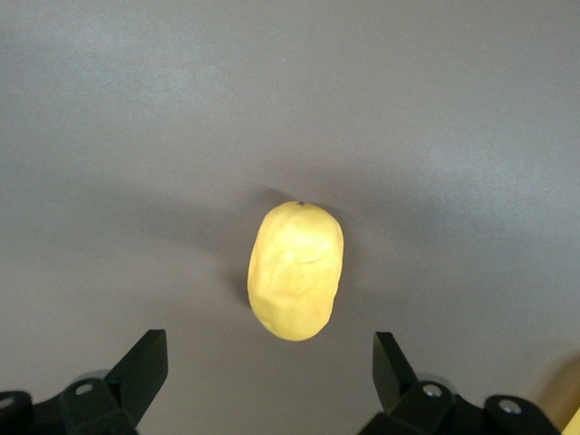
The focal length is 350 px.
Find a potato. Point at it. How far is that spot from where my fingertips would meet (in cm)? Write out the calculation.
Where the fingertips would meet: pixel (270, 354), depth ≈ 16.4 cm
Potato: pixel (296, 269), depth ≈ 19.7 cm
Forward = object depth − fingertip depth = 19.7 − 16.4 = 3.3 cm
Right of the fingertips ≈ 1.3 cm
Down from the fingertips ≈ -3.5 cm
Distance = √(forward² + right² + down²) = √(3.3² + 1.3² + (-3.5)²) = 5.0 cm
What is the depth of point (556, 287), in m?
0.255
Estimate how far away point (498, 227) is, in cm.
24.4
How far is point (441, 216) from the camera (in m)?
0.243
